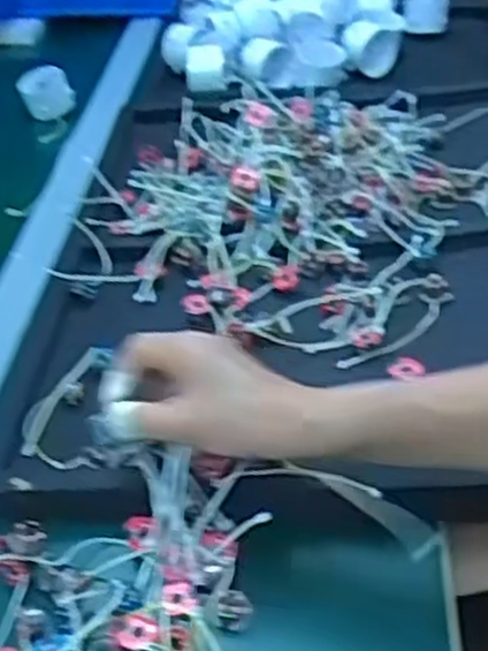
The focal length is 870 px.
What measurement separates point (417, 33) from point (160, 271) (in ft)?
1.87

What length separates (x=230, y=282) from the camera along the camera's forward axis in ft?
2.19

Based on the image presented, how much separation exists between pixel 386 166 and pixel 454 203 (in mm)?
68

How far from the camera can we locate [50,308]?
25.71 inches

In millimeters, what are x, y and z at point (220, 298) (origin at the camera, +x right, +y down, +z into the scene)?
(-17, -19, 642)

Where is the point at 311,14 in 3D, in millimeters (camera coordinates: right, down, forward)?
(72, -335, 990)

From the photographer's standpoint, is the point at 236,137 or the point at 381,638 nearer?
the point at 381,638

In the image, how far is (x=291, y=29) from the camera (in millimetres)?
995

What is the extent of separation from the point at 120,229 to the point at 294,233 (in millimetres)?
143

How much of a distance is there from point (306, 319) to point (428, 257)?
11.8 cm

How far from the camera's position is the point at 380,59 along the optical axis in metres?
1.02

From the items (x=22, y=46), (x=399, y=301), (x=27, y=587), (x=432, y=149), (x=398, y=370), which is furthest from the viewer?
(x=22, y=46)

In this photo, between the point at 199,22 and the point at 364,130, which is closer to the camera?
the point at 364,130

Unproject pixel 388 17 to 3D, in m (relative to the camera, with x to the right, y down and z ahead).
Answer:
(0.167, -0.354, 1.061)

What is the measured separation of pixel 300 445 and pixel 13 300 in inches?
12.20

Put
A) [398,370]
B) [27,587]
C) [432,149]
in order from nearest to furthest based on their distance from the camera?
[27,587]
[398,370]
[432,149]

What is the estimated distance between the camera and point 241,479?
18.79 inches

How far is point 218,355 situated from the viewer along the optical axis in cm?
45.5

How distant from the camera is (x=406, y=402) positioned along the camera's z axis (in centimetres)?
40.0

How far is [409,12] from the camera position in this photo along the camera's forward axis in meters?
1.09

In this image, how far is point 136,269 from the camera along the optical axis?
701mm

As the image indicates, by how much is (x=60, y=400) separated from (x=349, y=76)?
57.4 cm

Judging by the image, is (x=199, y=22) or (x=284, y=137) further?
(x=199, y=22)
